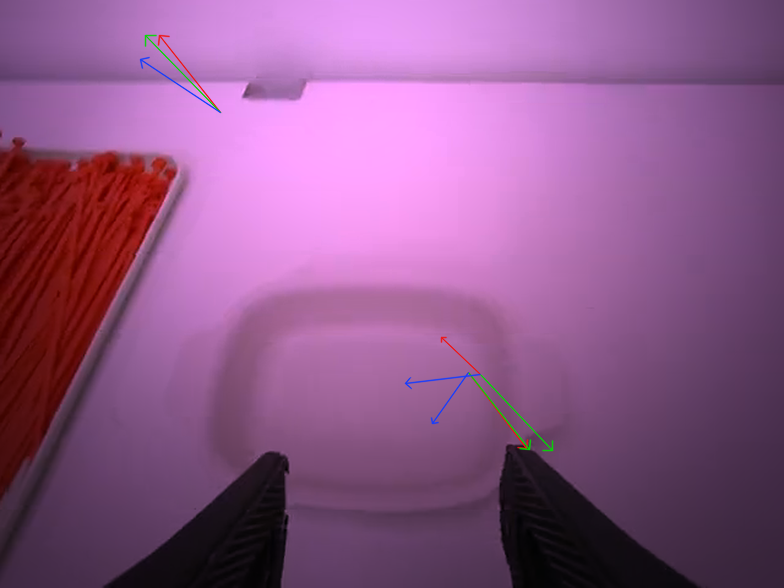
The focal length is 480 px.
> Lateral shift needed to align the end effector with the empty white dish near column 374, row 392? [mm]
left 15mm
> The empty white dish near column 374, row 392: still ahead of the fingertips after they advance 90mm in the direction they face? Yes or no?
yes
